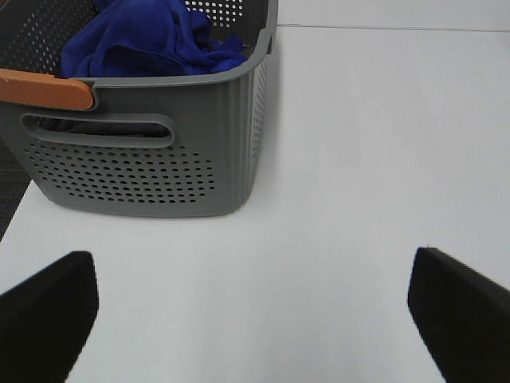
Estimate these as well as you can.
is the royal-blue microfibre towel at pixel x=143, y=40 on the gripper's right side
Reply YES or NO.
NO
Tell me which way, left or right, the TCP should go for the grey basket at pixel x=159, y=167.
Left
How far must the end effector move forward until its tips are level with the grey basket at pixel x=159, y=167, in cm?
~23.2 centimeters
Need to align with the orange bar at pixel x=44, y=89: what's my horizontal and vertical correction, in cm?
Left: 14.2 centimeters and up: 3.0 centimeters
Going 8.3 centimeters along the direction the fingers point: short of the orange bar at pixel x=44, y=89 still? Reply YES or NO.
YES
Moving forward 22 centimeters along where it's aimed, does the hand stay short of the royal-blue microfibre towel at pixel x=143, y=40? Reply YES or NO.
YES
